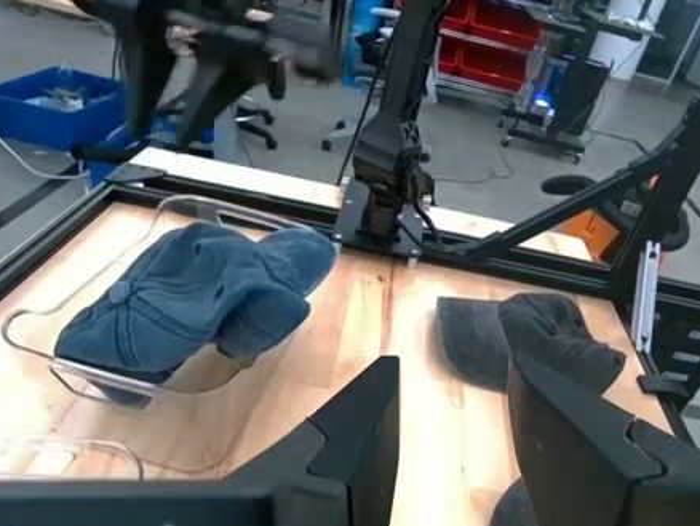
**Between the stitched brim at column 475, row 346 and the blue hat at column 216, row 286, which has the larger pixel column number, counting from the image's left edge: the stitched brim at column 475, row 346 or the blue hat at column 216, row 286?**
The stitched brim

**Sweeping your eyes across this photo in one direction, from which side, right or left, should you start so that the stitched brim at column 475, row 346 is seen before the blue hat at column 216, row 286?**
Right

